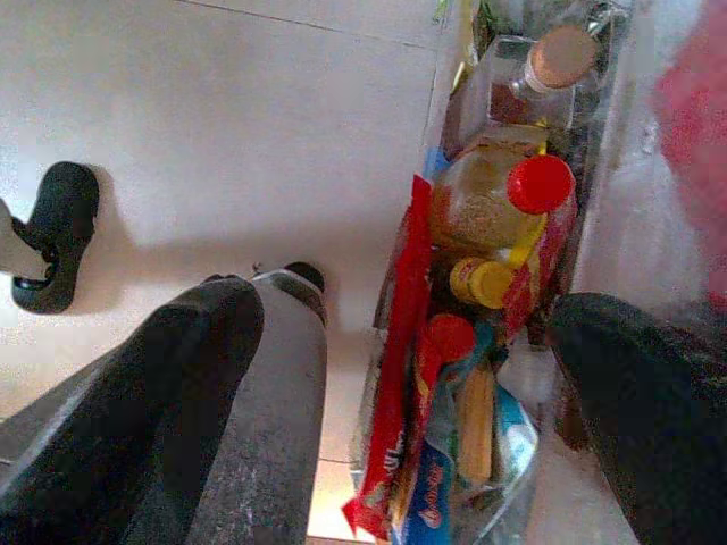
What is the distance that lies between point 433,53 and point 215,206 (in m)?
0.363

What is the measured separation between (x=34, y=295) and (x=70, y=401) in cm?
60.8

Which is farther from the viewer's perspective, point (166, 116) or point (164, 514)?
point (166, 116)

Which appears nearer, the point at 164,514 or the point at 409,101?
the point at 164,514

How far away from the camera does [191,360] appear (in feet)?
0.222

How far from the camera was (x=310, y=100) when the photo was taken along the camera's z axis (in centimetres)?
62.1

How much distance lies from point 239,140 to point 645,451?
0.617m

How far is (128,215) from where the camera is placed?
0.612 m

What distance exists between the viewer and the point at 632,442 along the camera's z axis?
0.244 feet

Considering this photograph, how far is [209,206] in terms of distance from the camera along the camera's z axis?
617 mm

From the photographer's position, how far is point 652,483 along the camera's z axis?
0.069m

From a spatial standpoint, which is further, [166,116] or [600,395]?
[166,116]

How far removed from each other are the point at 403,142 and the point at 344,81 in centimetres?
11.5

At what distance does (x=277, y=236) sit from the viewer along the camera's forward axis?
62.7 cm

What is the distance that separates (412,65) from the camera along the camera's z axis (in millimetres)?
629

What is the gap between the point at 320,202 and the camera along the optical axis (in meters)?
0.629

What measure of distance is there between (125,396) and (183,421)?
0.010m

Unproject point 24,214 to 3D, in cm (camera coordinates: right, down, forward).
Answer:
(-44.8, -7.0, 60.5)

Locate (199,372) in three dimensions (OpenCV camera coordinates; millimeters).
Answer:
(-25, 16, 70)

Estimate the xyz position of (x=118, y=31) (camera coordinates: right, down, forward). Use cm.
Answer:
(-31.9, -30.7, 59.5)

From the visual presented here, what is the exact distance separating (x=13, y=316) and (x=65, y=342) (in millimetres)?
74
